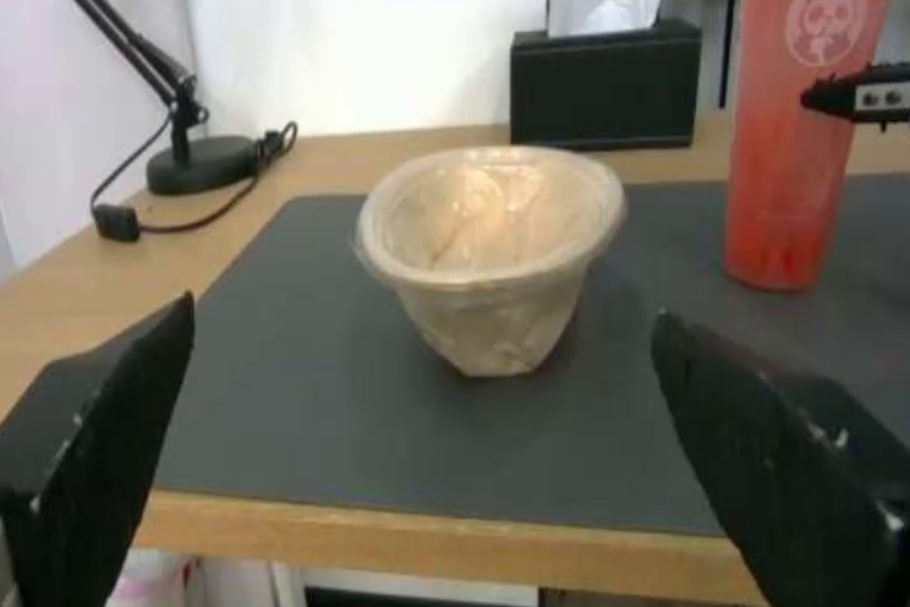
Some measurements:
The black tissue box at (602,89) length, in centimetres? 19.6 cm
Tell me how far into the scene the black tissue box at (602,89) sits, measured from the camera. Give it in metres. 0.653 m
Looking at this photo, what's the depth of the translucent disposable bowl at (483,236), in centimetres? 41.3 cm
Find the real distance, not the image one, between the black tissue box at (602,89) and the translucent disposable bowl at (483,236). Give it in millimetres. 334 mm
